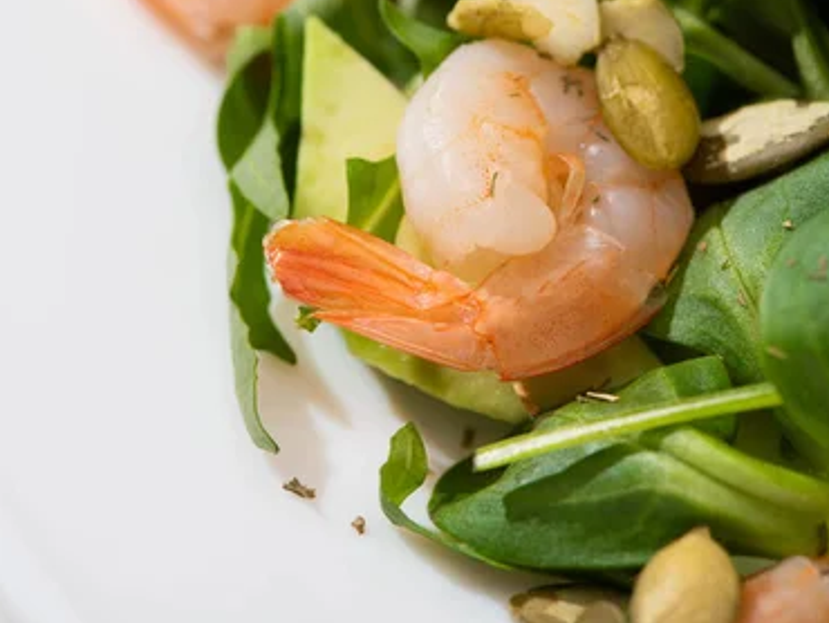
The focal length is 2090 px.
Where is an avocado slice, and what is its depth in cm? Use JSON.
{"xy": [321, 193], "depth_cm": 22.4}
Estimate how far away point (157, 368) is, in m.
0.216
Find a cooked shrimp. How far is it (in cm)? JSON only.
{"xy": [500, 225], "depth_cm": 20.0}
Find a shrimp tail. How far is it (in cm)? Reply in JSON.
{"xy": [379, 292], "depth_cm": 19.8}
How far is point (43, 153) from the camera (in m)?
0.229
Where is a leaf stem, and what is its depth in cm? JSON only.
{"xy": [628, 424], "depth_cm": 19.5}
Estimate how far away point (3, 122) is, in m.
0.230
